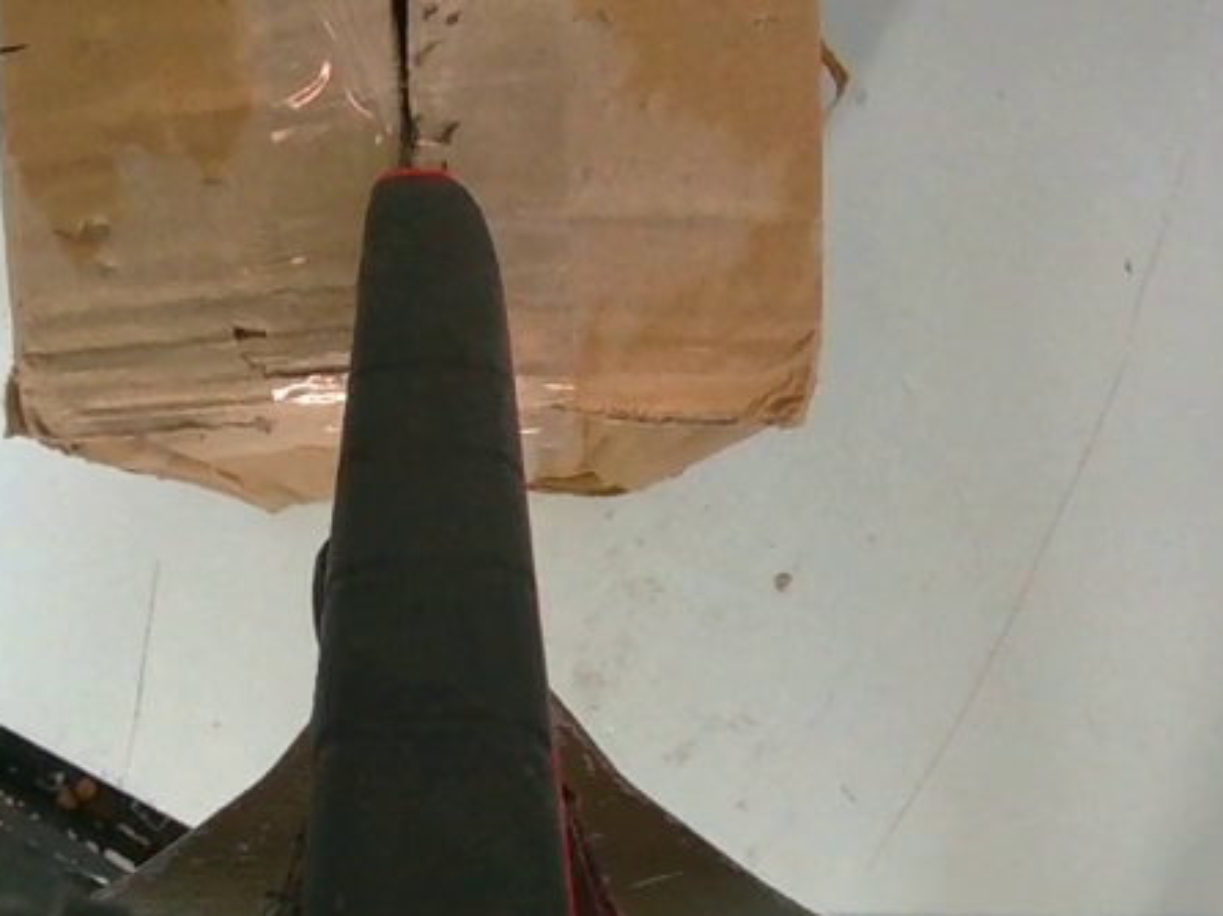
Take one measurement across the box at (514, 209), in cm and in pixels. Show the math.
Actual size ≈ 12.8 cm
Edges: (6, 209), (818, 209)
Apparent size = 818 − 6 = 812 px
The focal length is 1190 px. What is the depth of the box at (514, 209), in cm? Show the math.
Depth = focal length × actual size / apparent size = 1190 × 12.8 / 812 = 18.8 cm
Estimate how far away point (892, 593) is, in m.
0.395
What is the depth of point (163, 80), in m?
0.183
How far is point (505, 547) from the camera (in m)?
0.107
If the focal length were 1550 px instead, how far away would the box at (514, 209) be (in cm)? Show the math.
Depth = focal length × actual size / apparent size = 1550 × 12.8 / 812 = 24.4 cm
